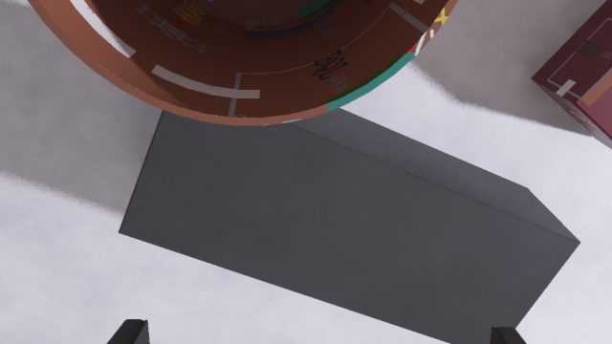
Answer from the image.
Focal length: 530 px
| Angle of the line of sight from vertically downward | 25° |
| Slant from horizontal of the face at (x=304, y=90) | 89° |
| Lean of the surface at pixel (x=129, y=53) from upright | 1° |
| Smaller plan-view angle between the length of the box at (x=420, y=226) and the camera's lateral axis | 25° |
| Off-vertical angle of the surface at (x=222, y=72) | 1° |
